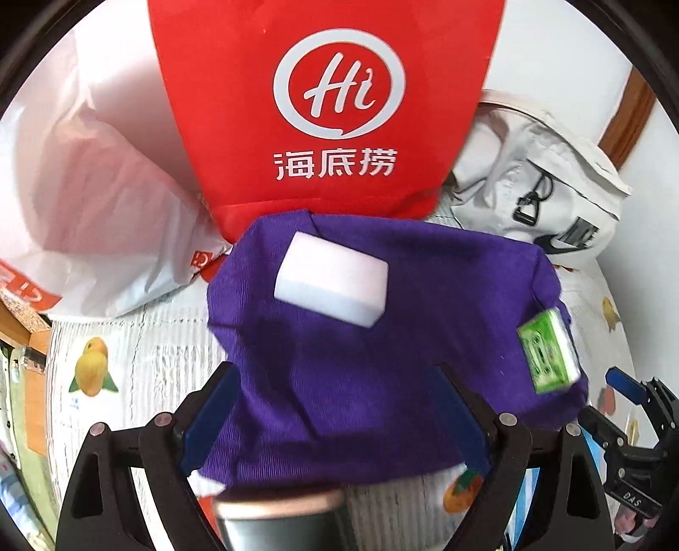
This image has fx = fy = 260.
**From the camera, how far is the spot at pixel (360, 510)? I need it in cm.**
15.0 centimetres

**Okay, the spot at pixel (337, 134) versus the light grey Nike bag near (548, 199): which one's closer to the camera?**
the spot at pixel (337, 134)

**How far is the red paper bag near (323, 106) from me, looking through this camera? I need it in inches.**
5.5 inches

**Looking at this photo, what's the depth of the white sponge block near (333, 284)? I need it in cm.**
19.1 centimetres

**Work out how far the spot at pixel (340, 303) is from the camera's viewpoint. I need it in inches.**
7.7 inches

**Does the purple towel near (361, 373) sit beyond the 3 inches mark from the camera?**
yes

